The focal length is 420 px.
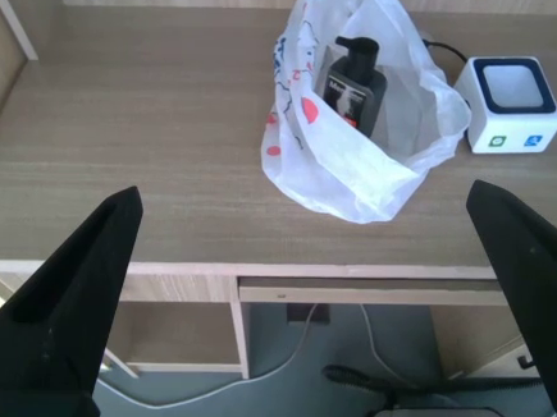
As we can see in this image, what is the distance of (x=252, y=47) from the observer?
62.5 cm

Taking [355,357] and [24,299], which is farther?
[355,357]

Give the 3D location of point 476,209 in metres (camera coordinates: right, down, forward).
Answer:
(0.058, 0.000, 0.127)

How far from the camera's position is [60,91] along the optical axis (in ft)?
1.822

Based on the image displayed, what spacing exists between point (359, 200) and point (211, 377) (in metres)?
0.752

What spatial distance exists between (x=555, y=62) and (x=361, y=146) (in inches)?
17.41

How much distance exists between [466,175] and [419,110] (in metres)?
0.097

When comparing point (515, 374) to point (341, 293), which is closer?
point (341, 293)

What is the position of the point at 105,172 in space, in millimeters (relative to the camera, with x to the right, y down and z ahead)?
(-198, -41, 481)

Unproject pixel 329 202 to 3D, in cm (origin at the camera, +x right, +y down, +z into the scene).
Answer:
(4.9, -0.5, 42.3)

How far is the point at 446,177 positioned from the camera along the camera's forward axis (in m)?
0.506

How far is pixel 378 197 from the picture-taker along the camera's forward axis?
417 millimetres

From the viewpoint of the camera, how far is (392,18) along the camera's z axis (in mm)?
544

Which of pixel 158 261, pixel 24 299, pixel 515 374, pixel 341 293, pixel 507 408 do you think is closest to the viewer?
pixel 24 299

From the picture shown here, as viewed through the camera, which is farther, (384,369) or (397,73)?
(384,369)

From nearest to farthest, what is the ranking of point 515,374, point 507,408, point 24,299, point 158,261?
point 24,299 < point 158,261 < point 515,374 < point 507,408

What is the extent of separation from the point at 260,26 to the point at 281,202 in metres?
0.334

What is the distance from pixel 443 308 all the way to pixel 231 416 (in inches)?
22.41

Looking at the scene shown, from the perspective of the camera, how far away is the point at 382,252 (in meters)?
0.440

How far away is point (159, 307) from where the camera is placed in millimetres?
983

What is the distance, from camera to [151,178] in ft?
1.573

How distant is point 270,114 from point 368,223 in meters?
0.175

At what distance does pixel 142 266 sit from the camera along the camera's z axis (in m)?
0.425
